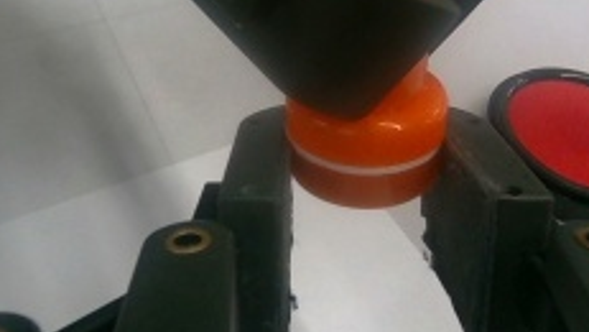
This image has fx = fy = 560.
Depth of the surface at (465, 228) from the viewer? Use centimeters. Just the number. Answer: 8
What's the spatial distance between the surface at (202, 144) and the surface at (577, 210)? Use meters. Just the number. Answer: 0.13
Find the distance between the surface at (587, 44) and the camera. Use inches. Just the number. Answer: 10
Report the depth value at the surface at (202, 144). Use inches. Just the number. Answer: 8
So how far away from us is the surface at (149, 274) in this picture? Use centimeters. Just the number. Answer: 6
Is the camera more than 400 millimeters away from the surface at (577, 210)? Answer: no
